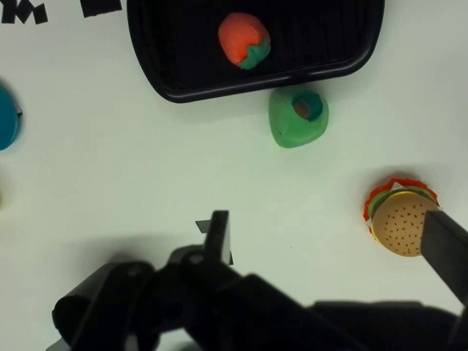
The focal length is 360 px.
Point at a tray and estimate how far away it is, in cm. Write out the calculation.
Position in the image: (327, 39)
Edges: (135, 51), (373, 51)
Size in pixels = 373 − 135 = 238 px
Physical size ≈ 24.4 cm
Depth = focal length × physical size / size in pixels = 360 × 24.4 / 238 = 36.9 cm
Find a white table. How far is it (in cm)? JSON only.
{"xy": [155, 160], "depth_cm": 44.7}
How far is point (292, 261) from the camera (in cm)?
45.3
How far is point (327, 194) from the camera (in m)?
0.42
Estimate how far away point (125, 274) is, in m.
0.10
